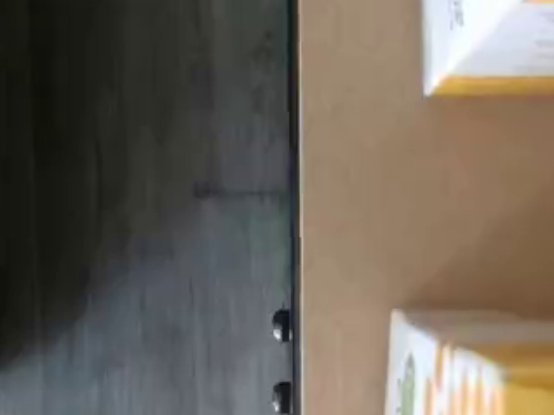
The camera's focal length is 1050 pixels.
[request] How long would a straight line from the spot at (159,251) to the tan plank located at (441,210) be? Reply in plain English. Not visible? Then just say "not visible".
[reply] From the spot at (159,251) to the tan plank located at (441,210) it is 744 mm.
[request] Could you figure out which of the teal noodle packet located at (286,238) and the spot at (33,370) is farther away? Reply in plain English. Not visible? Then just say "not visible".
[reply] not visible
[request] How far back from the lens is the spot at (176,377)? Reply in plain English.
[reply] From the lens, the spot at (176,377) is about 965 mm away.
